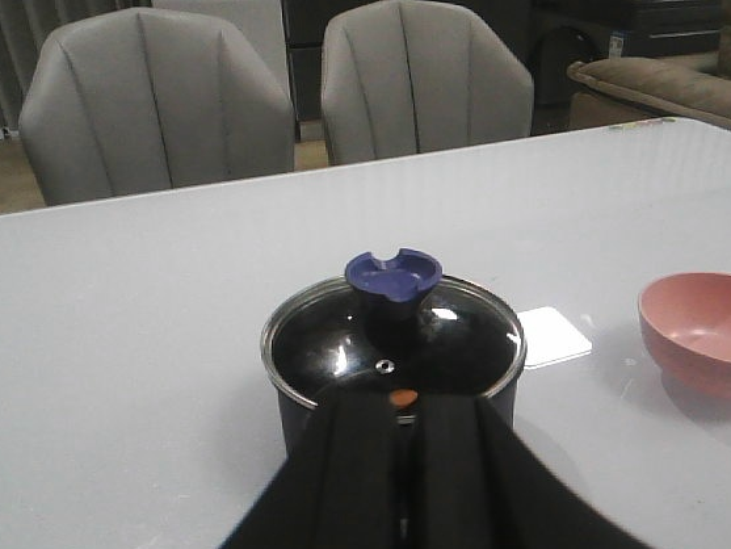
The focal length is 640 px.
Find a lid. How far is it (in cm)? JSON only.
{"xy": [348, 332], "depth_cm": 42.2}
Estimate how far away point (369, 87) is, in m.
1.364
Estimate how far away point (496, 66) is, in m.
1.387
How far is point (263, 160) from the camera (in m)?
1.298
